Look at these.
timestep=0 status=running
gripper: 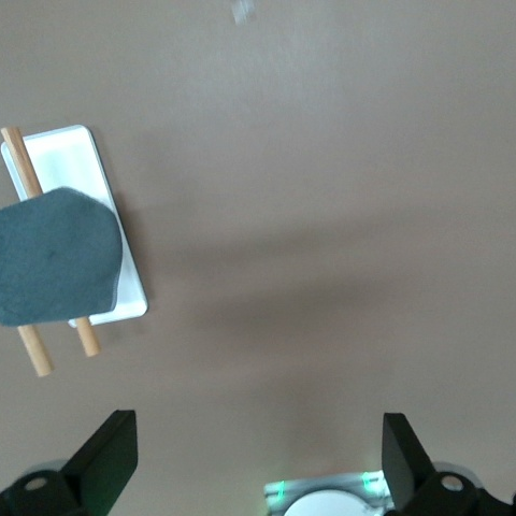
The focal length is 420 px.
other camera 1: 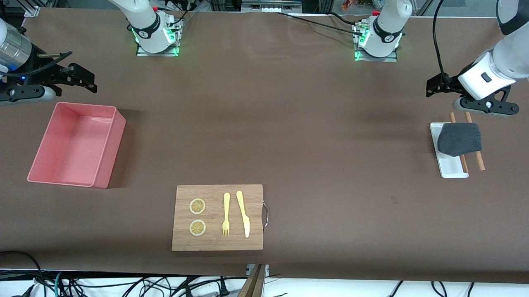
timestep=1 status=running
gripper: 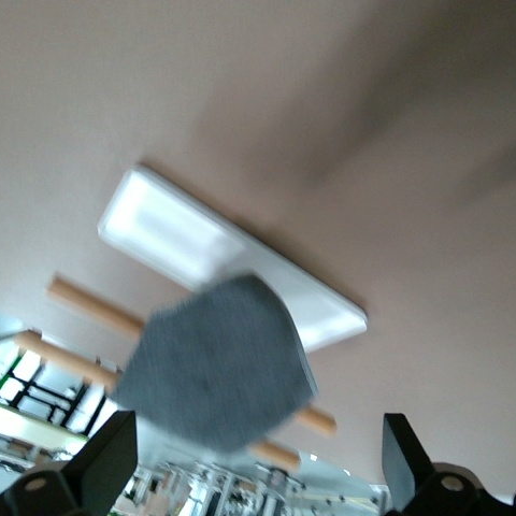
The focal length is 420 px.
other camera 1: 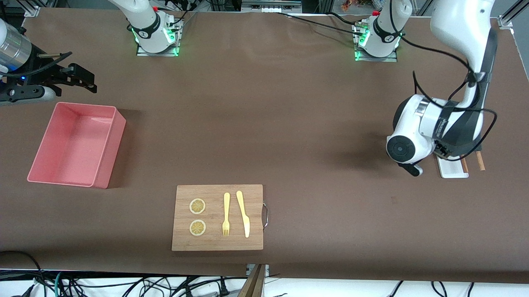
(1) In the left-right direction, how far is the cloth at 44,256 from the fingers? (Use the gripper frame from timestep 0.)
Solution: Left: 225 mm
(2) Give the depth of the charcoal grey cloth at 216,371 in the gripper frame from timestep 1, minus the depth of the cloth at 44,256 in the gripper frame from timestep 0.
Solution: -112 mm
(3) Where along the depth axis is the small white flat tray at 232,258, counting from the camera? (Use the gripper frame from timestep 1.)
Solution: About 358 mm
